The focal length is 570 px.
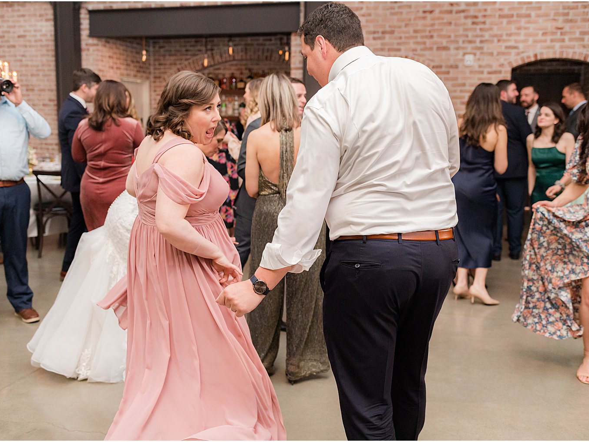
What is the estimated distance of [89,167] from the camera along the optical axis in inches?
174

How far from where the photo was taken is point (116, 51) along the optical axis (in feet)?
30.8

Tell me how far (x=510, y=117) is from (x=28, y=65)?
24.0 ft

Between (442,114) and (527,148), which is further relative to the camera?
(527,148)

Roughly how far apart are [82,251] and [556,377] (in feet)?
9.54

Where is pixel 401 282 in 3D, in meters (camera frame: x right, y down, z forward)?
(0.32, 0.18, 1.69)

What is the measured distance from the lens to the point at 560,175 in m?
5.87

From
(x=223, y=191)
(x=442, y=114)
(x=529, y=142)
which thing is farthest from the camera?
(x=529, y=142)

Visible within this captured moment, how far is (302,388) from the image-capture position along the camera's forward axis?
10.3ft

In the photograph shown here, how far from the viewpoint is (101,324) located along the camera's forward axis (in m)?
3.21

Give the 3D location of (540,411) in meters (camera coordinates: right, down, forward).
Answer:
(1.25, 0.97, 2.90)

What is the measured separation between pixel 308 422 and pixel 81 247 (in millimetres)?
1729

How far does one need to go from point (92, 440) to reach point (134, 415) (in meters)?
0.60

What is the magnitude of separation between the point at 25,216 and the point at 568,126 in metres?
5.23

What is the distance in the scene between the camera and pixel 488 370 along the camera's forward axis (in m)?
3.45

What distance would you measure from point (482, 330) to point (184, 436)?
2743mm

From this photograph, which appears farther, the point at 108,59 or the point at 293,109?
the point at 108,59

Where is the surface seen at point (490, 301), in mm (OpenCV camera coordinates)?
(1655, 683, 4833)

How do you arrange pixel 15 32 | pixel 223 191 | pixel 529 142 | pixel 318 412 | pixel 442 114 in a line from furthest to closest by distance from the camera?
1. pixel 15 32
2. pixel 529 142
3. pixel 318 412
4. pixel 223 191
5. pixel 442 114

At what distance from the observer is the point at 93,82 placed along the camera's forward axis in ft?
16.9

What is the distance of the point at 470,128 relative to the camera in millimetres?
4720

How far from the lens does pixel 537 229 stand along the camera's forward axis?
3498 mm
